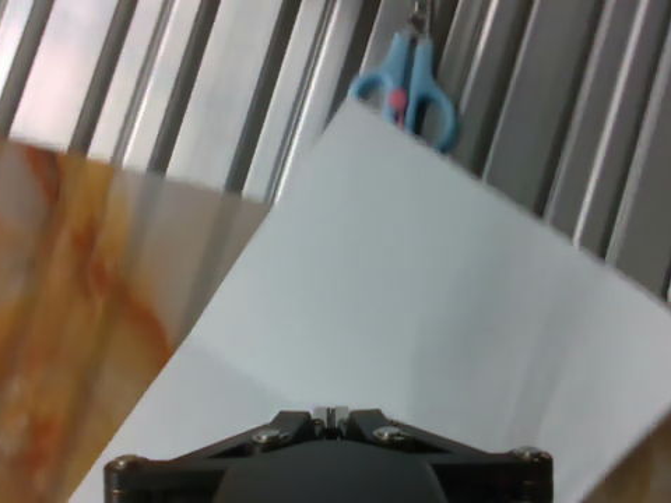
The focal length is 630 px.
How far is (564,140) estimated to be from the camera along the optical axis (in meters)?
0.340

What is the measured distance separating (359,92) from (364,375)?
14.7 cm

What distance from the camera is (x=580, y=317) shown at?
0.317m

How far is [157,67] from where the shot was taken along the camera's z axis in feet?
1.077

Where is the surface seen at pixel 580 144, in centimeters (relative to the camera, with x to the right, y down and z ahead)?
(13.2, -5.8, 34.0)

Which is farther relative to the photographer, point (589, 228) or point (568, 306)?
point (589, 228)

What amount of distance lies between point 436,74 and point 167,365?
20.6 cm

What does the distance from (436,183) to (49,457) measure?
237mm

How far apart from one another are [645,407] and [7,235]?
323 millimetres

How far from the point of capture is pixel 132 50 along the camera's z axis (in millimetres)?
328

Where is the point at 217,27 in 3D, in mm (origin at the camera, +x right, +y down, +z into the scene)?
(-62, -117, 331)

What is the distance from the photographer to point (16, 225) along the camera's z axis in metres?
0.318

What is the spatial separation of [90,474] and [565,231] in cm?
27.4

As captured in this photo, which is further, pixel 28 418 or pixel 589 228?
pixel 589 228

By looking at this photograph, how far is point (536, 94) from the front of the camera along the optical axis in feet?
1.115

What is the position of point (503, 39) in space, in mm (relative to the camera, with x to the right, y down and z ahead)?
(91, -114, 340)

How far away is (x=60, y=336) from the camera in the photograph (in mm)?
318

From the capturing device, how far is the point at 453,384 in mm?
323

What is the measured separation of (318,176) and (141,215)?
92 mm

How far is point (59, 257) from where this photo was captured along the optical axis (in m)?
0.319
